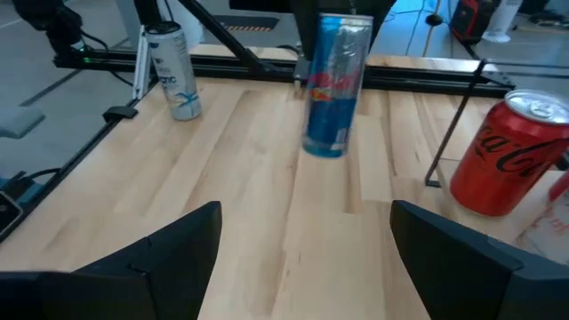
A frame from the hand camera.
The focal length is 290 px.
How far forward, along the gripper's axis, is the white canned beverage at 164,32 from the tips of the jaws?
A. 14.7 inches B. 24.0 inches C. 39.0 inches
A
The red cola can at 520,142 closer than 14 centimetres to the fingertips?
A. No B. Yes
A
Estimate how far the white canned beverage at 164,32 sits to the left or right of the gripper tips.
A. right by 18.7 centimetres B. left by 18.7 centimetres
B
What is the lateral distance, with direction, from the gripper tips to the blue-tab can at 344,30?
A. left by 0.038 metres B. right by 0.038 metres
B
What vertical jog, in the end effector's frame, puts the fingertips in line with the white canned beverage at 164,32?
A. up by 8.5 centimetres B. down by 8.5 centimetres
A
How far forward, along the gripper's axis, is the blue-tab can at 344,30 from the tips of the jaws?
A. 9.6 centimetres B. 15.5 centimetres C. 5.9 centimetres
B
